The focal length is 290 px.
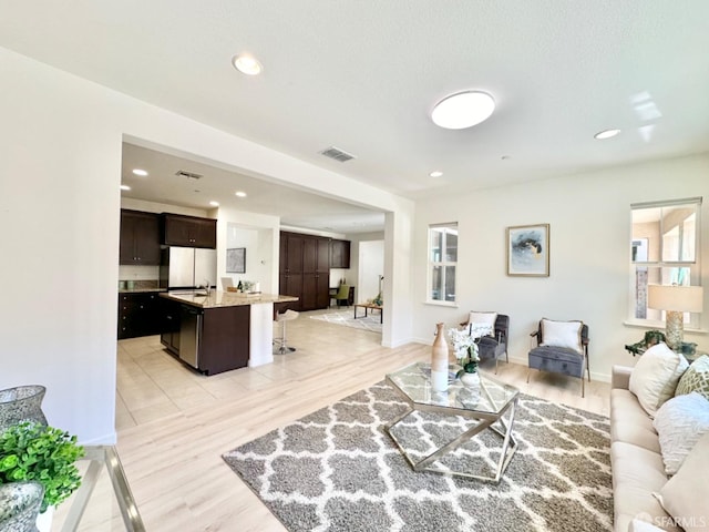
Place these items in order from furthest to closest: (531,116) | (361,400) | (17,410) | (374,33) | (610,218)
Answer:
(610,218)
(361,400)
(531,116)
(374,33)
(17,410)

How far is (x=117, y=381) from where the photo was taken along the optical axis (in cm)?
336

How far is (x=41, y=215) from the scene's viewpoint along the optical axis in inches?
76.6

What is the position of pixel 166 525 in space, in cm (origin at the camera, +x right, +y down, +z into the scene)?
(-101, 139, 155)

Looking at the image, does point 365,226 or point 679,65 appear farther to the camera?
point 365,226

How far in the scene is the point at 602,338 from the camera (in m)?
3.68

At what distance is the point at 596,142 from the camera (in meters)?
2.91

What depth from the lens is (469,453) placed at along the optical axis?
2168 mm

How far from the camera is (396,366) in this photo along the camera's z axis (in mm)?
4094

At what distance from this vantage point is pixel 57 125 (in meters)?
2.00

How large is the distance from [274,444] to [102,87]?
9.86ft

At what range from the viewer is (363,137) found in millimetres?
2932

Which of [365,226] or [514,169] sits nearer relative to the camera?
[514,169]

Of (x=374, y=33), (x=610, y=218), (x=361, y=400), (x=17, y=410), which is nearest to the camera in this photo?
(x=17, y=410)

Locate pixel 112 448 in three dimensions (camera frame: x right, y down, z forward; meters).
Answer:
(-1.18, 0.89, 1.41)

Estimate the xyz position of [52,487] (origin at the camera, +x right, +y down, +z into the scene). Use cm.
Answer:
(-85, 62, 81)

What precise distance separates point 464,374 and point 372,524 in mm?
1260

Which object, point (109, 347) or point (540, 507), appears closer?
point (540, 507)

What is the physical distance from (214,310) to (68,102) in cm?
237

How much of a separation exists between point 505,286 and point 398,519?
3713 mm

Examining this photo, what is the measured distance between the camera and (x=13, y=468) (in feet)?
2.53

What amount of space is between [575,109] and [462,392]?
244 cm

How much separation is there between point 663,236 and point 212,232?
738cm
